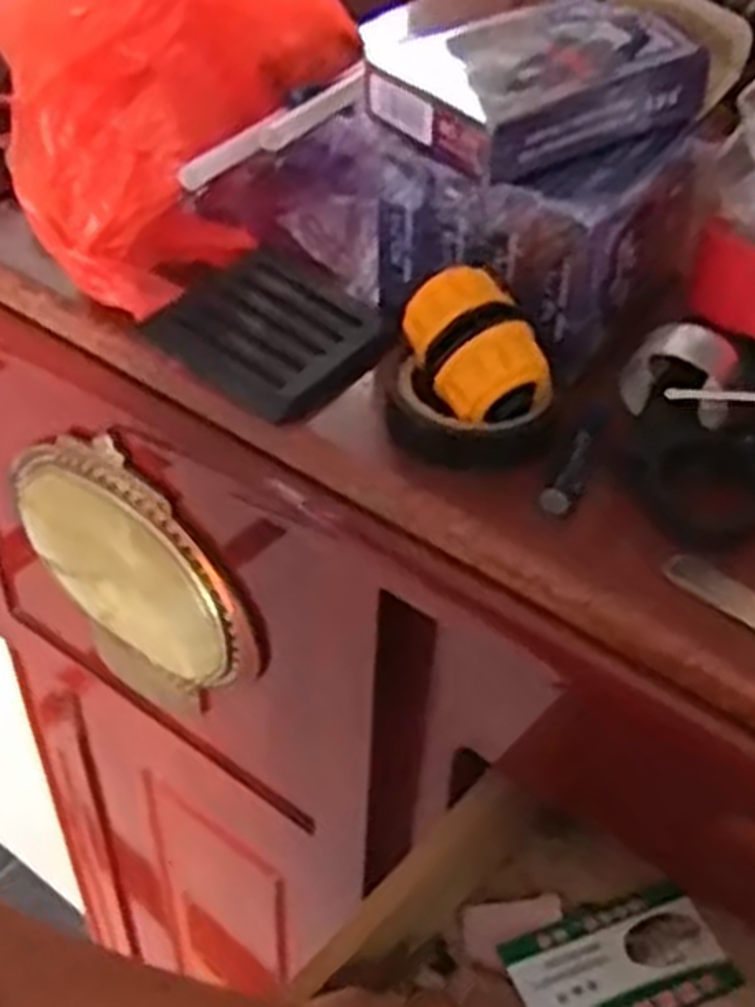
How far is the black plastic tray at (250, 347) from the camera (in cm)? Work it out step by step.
Opposite edges: (194, 279), (345, 392)
Real span ≈ 6.3 cm
Apparent span = √((345 - 194)² + (392 - 279)²) = 189 px
Focal length ≈ 1210 px
Distance = focal length × real span / apparent span = 1210 × 6.3 / 189 = 40.3 cm
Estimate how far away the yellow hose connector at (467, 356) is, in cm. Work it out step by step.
Opposite edges: (437, 272), (509, 423)
Real span ≈ 5.0 cm
Apparent span = √((509 - 437)² + (423 - 272)²) = 167 px
Distance = focal length × real span / apparent span = 1210 × 5.0 / 167 = 36.2 cm
